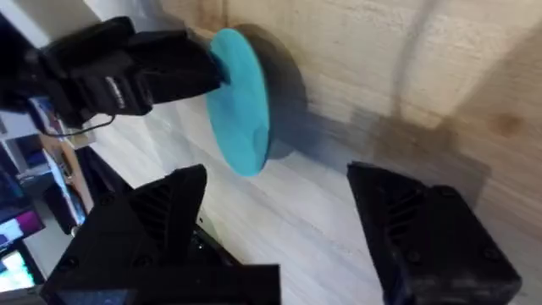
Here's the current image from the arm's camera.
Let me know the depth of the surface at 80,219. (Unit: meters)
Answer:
1.729
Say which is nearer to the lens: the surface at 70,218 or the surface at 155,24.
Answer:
surface at 155,24
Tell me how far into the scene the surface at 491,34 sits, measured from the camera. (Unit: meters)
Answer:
0.134
